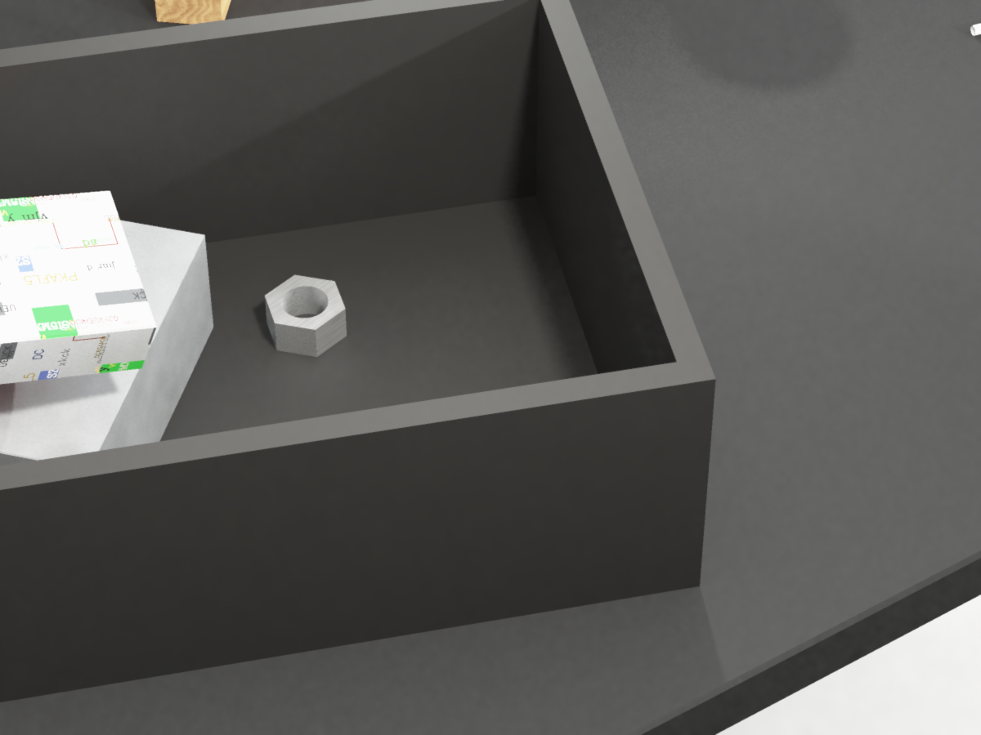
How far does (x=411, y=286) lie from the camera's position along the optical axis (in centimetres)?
129.8

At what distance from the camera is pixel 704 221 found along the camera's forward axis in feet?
4.38

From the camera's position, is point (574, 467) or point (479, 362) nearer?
point (574, 467)

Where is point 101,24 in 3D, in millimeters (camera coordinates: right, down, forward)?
(-195, -172, 1440)

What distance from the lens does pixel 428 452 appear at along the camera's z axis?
108.4cm

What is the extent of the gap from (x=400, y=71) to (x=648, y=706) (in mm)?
319

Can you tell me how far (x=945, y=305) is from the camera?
1293mm

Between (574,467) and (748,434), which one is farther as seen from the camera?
(748,434)

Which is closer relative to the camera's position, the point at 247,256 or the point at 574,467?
the point at 574,467

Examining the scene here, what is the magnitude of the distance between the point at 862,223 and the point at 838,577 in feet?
0.72

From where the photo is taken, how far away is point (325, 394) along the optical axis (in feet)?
4.10

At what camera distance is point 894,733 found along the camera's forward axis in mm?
2062

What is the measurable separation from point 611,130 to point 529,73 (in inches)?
4.19

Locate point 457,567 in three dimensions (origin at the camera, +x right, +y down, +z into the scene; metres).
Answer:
(-0.013, 0.079, 1.134)

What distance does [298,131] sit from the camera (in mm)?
1285

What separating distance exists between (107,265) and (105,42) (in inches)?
5.69

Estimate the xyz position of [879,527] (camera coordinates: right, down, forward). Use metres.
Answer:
(0.163, 0.067, 1.197)

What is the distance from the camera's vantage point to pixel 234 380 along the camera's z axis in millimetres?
1255

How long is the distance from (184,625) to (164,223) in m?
0.25

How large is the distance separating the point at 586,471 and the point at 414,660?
0.11 meters

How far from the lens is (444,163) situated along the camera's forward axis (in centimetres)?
131.7
